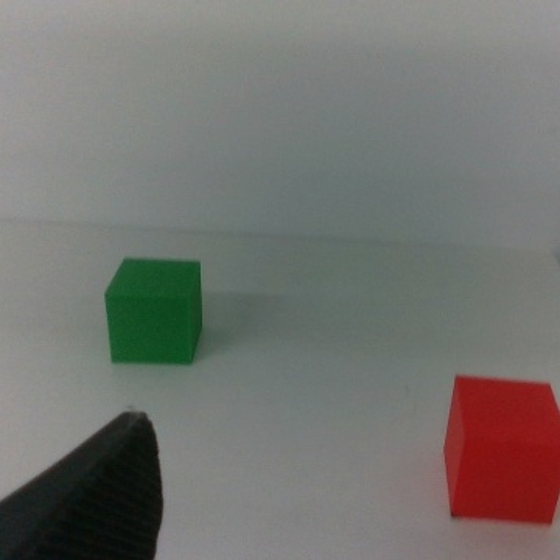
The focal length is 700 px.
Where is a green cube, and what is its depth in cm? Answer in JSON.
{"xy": [154, 313], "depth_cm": 43.7}
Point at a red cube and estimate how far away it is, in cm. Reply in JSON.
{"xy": [507, 448], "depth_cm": 33.2}
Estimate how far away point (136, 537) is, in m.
0.105
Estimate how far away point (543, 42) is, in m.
0.579
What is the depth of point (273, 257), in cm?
57.1
